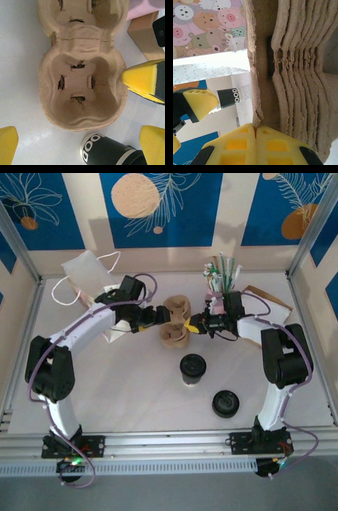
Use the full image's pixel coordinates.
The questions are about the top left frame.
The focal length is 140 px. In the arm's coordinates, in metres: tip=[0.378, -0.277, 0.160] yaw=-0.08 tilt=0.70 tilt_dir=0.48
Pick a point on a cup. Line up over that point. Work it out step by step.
Cup: at (107, 151)
Spot straight below the gripper: (43, 110)
Gap right in the picture ~ 0.113 m
Gap up in the picture ~ -0.097 m
Picture right, in the arm's axes = (cos(yaw), sin(yaw)) = (cos(-0.08), sin(-0.08)) = (0.997, -0.080)
Picture up, in the arm's axes = (-sin(yaw), cos(yaw)) = (0.080, 0.997)
Move = gap right * picture right + gap up * picture up = 0.113 * (0.997, -0.080) + (-0.097) * (0.080, 0.997) = (0.105, -0.106) m
New position = tip + move = (0.378, -0.277) + (0.105, -0.106) = (0.483, -0.383) m
Length of the move = sqrt(0.105**2 + (-0.106)**2) = 0.149 m
Lined up to begin with (within 0.02 m)? 0.149 >= 0.02, so no
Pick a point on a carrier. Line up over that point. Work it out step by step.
Carrier: at (83, 93)
Spot straight below the gripper: (43, 110)
Gap right in the picture ~ 0.072 m
Gap up in the picture ~ 0.007 m
Picture right, in the arm's axes = (cos(yaw), sin(yaw)) = (cos(-0.08), sin(-0.08)) = (0.997, -0.080)
Picture up, in the arm's axes = (-sin(yaw), cos(yaw)) = (0.080, 0.997)
Move = gap right * picture right + gap up * picture up = 0.072 * (0.997, -0.080) + 0.007 * (0.080, 0.997) = (0.072, 0.001) m
New position = tip + move = (0.378, -0.277) + (0.072, 0.001) = (0.450, -0.276) m
Length of the move = sqrt(0.072**2 + 0.001**2) = 0.072 m
Lined up to begin with (within 0.02 m)? 0.072 >= 0.02, so no
